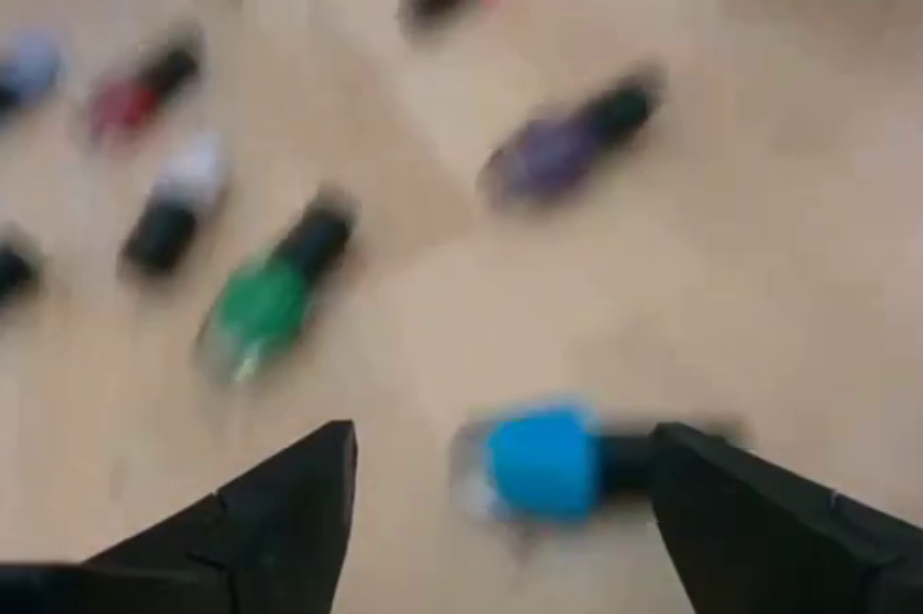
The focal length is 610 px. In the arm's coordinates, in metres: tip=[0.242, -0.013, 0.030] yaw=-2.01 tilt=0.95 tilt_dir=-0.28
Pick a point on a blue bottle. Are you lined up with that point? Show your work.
Blue bottle: at (544, 460)
Where the gripper would land, going straight down: (515, 492)
Offset right in the picture ≈ 0.007 m
Offset up in the picture ≈ 0.006 m
Picture right, in the arm's axes = (cos(yaw), sin(yaw)) = (cos(-2.01), sin(-2.01)) = (-0.425, -0.905)
Picture up, in the arm's axes = (-sin(yaw), cos(yaw)) = (0.905, -0.425)
Move = offset right × picture right + offset up × picture up = 0.007 × (-0.425, -0.905) + 0.006 × (0.905, -0.425) = (0.002, -0.009) m
Target = tip + move = (0.242, -0.013) + (0.002, -0.009) = (0.244, -0.022) m
Distance to move = √(0.002² + (-0.009)²) = 0.009 m
Lined up (within 0.02 m)? 0.009 < 0.02, so yes
